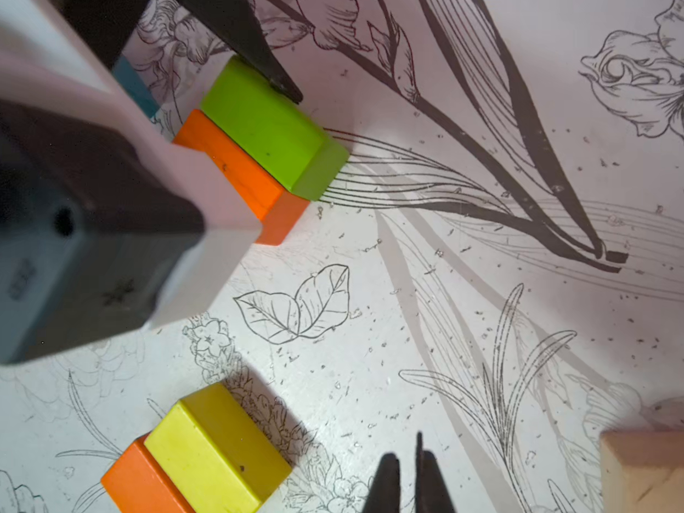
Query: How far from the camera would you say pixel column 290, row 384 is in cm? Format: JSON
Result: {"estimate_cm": 20.2}
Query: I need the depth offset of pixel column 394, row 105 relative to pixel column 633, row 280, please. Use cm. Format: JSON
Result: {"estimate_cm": 4.1}
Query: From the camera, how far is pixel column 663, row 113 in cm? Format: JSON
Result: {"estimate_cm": 14.5}
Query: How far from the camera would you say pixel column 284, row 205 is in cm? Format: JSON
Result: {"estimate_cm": 18.4}
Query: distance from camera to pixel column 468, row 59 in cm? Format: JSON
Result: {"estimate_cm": 17.6}
